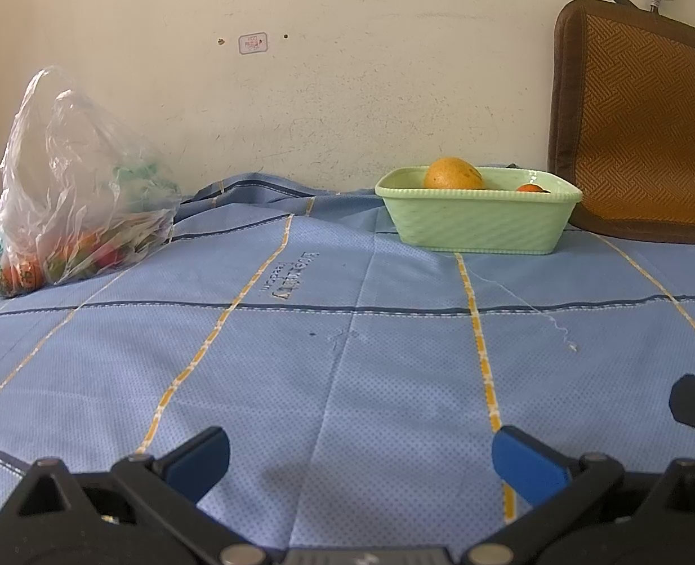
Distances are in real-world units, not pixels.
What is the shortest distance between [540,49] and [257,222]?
0.391 metres

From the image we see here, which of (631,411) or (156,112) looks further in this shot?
(156,112)

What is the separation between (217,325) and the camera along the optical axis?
263mm

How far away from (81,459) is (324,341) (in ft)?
0.485

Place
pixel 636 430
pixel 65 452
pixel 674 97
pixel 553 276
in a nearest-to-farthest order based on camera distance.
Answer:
pixel 636 430 < pixel 65 452 < pixel 553 276 < pixel 674 97

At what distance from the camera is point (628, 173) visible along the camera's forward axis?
0.443 m

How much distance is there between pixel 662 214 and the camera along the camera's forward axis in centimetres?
43.3

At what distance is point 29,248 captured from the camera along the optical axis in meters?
0.362

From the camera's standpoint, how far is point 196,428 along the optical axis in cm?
17.7

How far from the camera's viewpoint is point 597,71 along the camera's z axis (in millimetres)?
391

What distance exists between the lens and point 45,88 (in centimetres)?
29.8

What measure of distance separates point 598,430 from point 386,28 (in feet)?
1.484

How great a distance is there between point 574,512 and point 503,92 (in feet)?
1.618

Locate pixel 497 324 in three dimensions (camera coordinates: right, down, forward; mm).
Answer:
(87, 23, 234)

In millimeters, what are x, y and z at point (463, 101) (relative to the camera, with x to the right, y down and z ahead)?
(134, -219, 455)

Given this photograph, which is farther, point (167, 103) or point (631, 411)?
point (167, 103)

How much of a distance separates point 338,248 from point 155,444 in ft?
0.770

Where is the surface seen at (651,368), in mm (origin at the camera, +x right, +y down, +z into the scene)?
(163, 41, 179)

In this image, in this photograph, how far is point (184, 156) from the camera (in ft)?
1.638

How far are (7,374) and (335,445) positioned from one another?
0.261m

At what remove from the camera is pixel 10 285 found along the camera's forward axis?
0.367 metres

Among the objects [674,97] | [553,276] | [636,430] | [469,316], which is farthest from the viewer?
[674,97]

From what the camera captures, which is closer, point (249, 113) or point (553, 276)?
point (553, 276)
